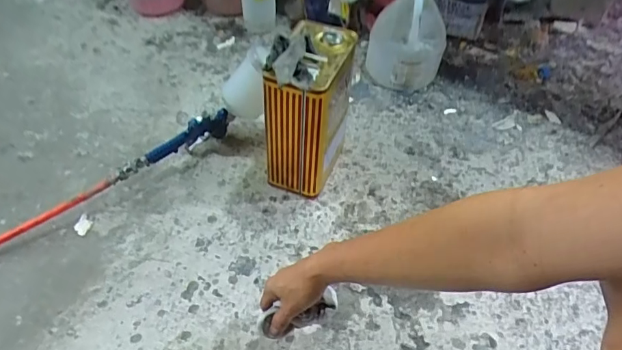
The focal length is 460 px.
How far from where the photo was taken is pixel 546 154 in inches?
35.49

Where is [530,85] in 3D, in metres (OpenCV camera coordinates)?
(0.497, -0.203, 1.037)

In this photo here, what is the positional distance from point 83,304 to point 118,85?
52.2 centimetres

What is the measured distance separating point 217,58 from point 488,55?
2.120 ft

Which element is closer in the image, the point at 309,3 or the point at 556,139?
the point at 556,139

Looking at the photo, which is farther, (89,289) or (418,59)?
(418,59)

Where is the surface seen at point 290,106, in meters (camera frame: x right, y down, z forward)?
(-0.030, -0.103, 0.689)

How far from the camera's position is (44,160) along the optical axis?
0.87 meters

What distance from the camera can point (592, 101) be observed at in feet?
3.27

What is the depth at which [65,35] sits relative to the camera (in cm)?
119.1

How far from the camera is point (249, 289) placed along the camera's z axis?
2.314 ft

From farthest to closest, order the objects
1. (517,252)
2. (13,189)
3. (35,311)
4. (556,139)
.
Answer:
(556,139) → (13,189) → (35,311) → (517,252)

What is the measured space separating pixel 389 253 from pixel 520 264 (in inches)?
4.77

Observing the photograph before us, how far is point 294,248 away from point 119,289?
0.28 metres

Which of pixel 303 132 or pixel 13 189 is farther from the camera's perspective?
pixel 13 189

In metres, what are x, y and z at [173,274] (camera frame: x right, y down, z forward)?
(-0.216, 0.156, 0.720)

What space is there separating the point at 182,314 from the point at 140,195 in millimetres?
249

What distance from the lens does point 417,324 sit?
0.68 metres

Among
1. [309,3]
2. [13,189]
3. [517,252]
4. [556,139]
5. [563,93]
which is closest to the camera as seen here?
[517,252]

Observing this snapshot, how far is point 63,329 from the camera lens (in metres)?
0.66

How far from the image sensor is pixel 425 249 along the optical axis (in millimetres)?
390

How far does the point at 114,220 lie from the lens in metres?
0.78

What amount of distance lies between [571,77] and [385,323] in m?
0.76
